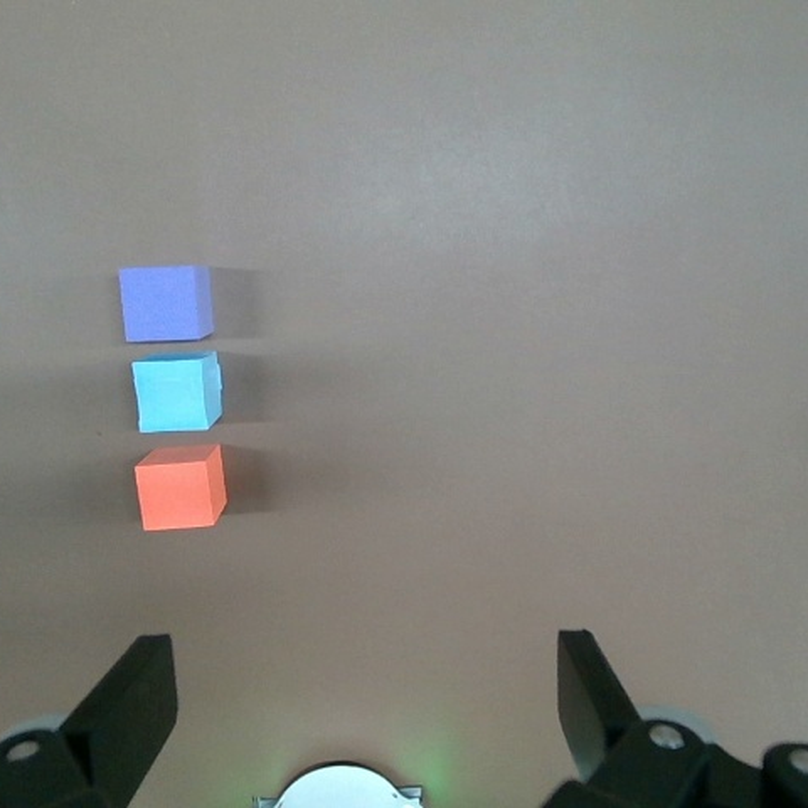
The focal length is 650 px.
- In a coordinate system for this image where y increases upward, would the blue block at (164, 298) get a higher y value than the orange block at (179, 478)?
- yes
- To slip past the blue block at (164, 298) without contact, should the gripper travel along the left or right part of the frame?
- right
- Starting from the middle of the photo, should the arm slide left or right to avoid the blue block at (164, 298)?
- right
